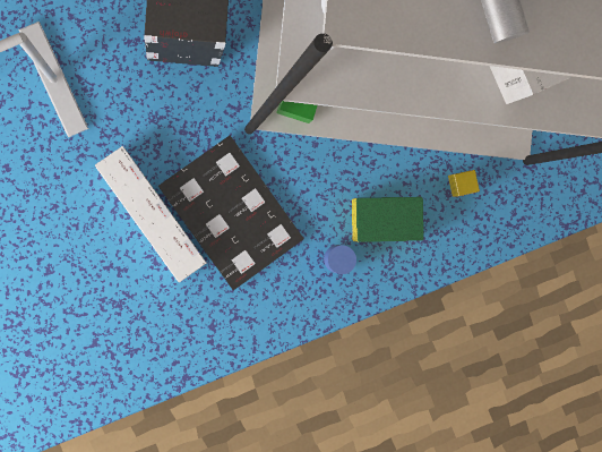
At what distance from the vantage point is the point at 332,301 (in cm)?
136.2

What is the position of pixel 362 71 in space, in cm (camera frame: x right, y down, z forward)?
(6.7, -16.7, 103.4)

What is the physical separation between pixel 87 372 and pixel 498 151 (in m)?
0.659

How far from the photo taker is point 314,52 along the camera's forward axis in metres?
0.718

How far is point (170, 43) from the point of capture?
1.189 meters

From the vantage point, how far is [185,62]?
1.323 meters

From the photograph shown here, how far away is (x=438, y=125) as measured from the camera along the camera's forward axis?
1374mm

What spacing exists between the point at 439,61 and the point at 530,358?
114.9 centimetres

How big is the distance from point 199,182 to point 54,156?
20.1 centimetres

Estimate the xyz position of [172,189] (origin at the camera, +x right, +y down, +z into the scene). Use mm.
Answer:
(-177, -50, 1317)

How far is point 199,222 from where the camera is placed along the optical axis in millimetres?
1322

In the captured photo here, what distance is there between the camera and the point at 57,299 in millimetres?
1309

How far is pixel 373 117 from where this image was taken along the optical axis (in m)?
1.361

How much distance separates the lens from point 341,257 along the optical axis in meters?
1.328

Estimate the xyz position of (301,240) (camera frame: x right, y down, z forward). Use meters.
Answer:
(0.001, 0.021, 1.342)
